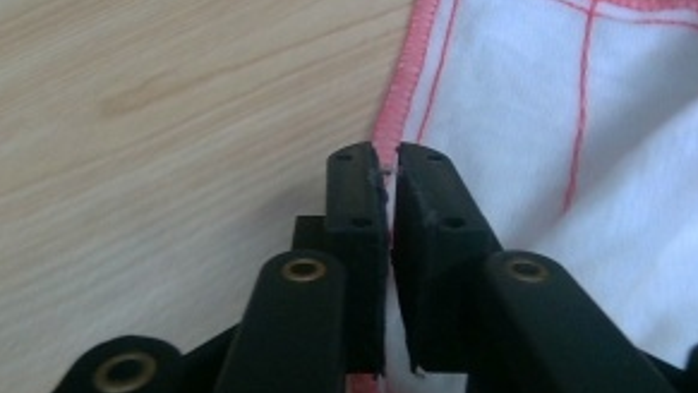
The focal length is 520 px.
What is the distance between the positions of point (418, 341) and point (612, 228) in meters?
0.046

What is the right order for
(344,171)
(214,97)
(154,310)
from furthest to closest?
(214,97), (154,310), (344,171)

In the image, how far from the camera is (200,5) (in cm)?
15.0

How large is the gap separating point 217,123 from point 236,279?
0.042 meters

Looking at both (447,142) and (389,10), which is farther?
(389,10)

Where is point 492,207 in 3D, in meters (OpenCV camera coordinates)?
(0.029, 0.002, 0.106)

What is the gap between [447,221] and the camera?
0.080m

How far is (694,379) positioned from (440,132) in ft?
0.255

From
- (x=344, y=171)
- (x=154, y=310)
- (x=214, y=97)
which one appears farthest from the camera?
(x=214, y=97)

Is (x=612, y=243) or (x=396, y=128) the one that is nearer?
(x=612, y=243)

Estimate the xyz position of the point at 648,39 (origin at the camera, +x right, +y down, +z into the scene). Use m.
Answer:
(0.083, -0.043, 0.143)

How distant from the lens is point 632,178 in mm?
103

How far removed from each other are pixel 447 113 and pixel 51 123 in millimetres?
104

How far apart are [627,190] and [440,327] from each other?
50mm

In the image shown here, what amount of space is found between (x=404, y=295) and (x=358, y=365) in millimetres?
14

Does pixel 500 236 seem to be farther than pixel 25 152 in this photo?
No

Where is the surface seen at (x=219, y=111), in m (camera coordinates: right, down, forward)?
(-0.034, -0.022, 0.135)

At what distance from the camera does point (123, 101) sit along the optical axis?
13.6 cm

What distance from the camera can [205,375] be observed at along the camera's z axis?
0.215 feet

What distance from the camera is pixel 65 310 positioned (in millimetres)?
115

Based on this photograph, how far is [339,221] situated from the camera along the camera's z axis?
0.081 metres

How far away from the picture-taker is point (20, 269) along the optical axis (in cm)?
11.8

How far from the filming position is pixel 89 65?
0.464ft
